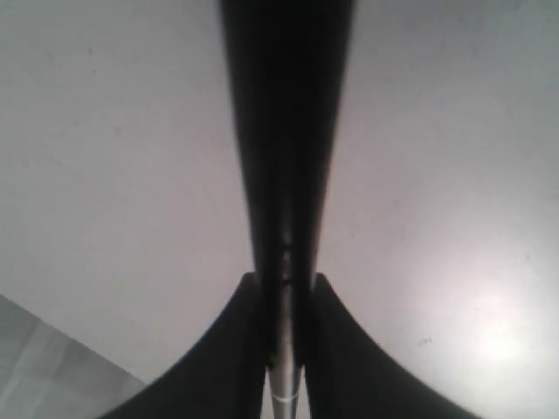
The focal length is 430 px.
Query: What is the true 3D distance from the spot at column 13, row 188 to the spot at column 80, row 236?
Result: around 4.6 centimeters
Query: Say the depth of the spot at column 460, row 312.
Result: around 18.7 centimeters
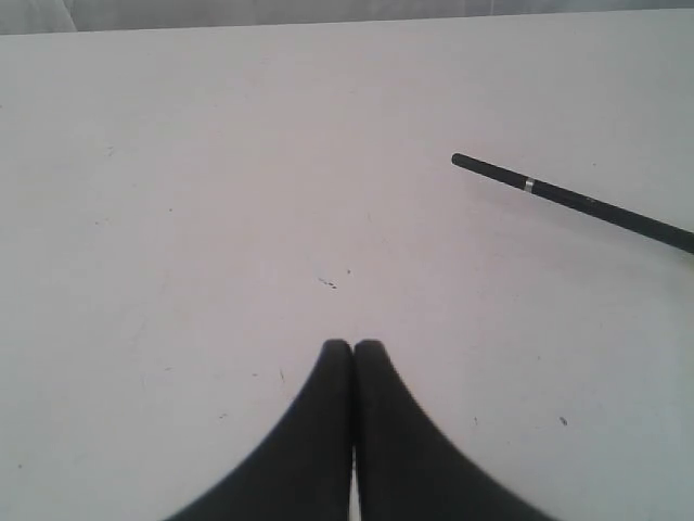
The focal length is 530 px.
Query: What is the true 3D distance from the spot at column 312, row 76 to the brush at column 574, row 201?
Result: around 32.0 centimeters
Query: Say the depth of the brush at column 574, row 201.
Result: around 33.7 centimeters
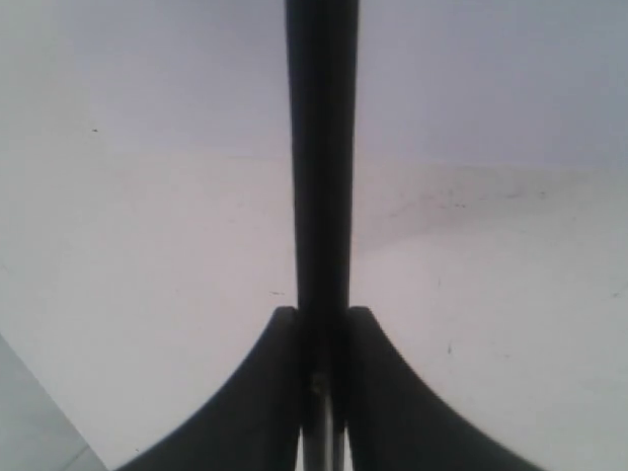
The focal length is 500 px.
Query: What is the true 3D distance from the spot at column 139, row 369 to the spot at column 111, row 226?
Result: around 9.4 centimeters
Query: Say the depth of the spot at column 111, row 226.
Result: around 21.1 centimeters
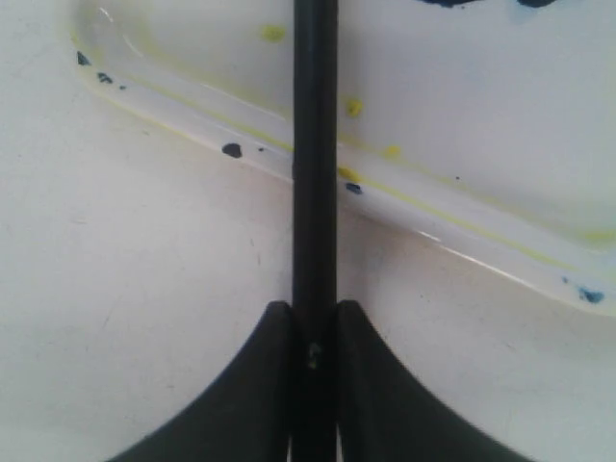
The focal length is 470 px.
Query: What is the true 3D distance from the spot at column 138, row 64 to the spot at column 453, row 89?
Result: around 9.2 centimeters
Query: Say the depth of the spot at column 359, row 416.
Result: around 7.6 centimeters
